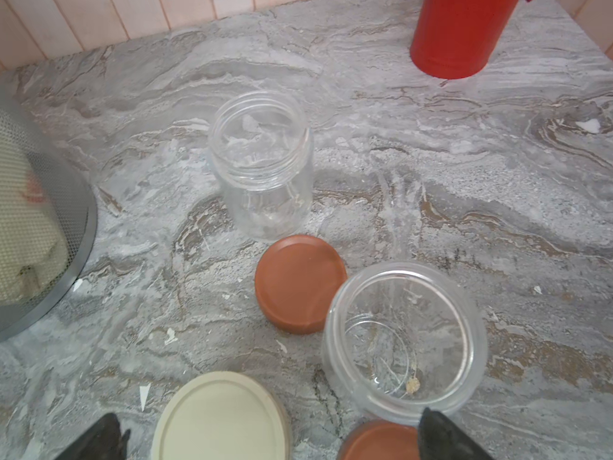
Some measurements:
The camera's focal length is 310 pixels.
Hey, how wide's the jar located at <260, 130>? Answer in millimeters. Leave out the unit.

77

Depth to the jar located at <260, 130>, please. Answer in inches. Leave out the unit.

9.8

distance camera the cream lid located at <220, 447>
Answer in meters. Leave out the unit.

0.182

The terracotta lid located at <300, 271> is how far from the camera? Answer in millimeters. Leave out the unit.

280

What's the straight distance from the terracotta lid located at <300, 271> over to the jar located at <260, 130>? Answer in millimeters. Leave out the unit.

117

